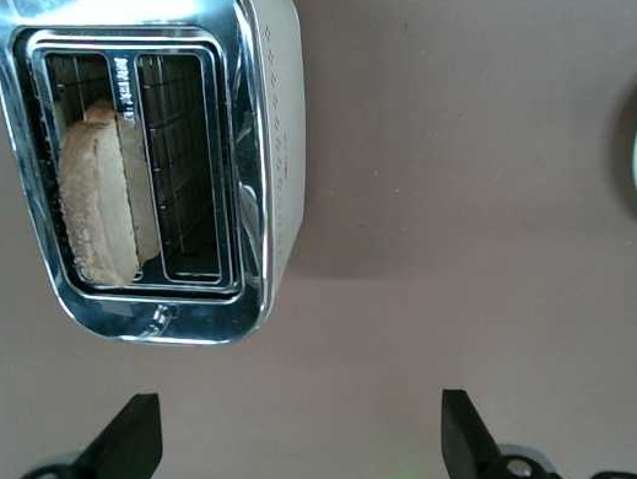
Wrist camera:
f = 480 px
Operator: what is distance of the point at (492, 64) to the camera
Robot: 40.5 cm.
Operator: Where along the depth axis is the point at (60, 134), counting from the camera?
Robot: 27.8 cm.
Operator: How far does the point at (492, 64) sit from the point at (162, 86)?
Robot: 28.0 cm.
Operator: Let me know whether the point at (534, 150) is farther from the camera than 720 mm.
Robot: Nope.
